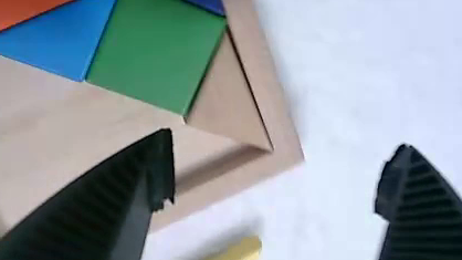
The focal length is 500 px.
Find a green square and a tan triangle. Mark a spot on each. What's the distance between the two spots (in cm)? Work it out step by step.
Green square: at (159, 41), depth: about 15.6 cm
Tan triangle: at (223, 108), depth: about 17.7 cm
Difference across the image: about 3.1 cm
Depth difference = 17.7 - 15.6 = 2.1 cm
Total distance = sqrt(difference across the image^2 + depth difference^2) = sqrt(3.1^2 + 2.1^2) = 3.7 cm
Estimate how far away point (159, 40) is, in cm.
15.6
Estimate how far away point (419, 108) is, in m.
0.198
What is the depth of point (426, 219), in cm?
9.3
